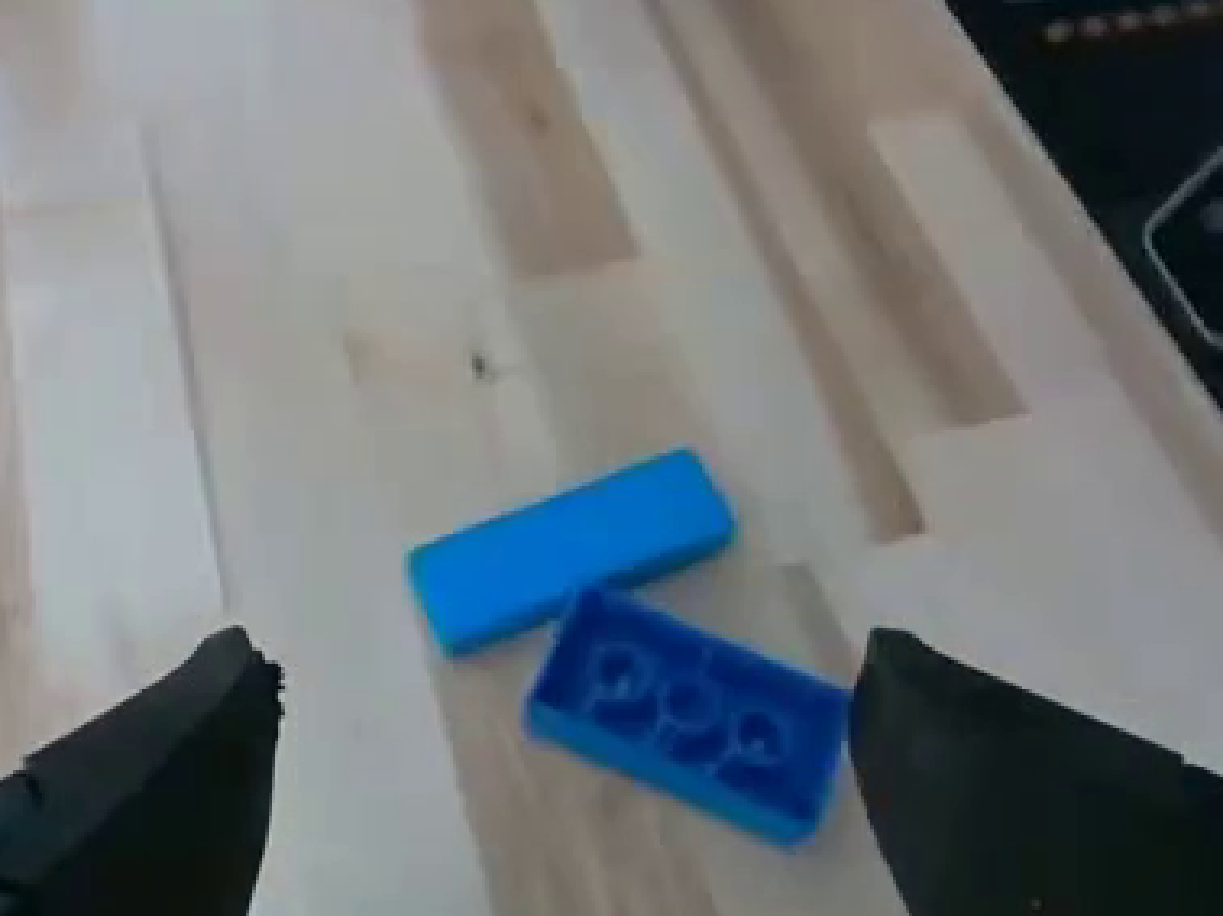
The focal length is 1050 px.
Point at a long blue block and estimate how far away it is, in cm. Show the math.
Location: (642, 522)
Endpoints: (421, 607), (717, 492)
Span in pixels = √((717 − 421)² + (607 − 492)²) = 318 px
True span ≈ 7.7 cm
Distance from the camera = focal length × true span ÷ span in pixels = 1050 × 7.7 ÷ 318 = 25.4 cm
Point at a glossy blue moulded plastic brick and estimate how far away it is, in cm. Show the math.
Location: (658, 700)
Endpoints: (553, 651), (833, 777)
Span in pixels = √((833 − 553)² + (777 − 651)²) = 307 px
True span ≈ 6.4 cm
Distance from the camera = focal length × true span ÷ span in pixels = 1050 × 6.4 ÷ 307 = 21.9 cm
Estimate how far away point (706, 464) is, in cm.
27.4
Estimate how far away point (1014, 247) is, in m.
0.312
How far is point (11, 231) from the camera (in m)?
0.298
